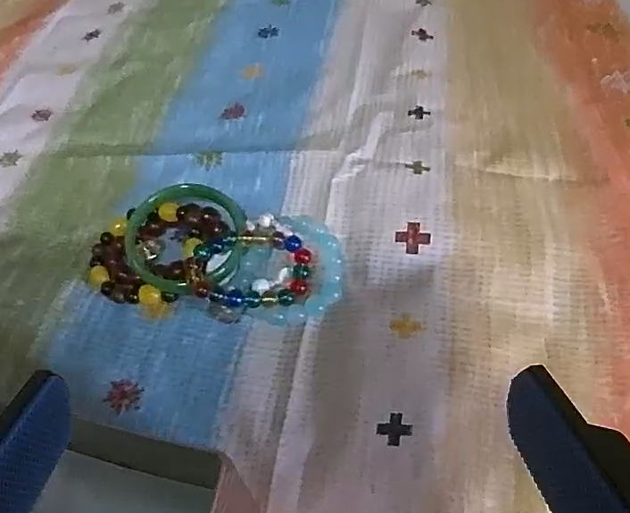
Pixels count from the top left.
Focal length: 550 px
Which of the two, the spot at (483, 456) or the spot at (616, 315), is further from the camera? spot at (616, 315)
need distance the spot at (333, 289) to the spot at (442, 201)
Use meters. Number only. 0.089
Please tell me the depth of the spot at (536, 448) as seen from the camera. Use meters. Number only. 0.099
